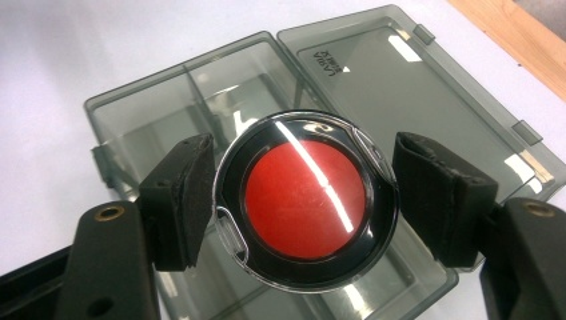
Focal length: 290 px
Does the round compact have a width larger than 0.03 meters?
yep

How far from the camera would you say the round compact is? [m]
0.085 meters

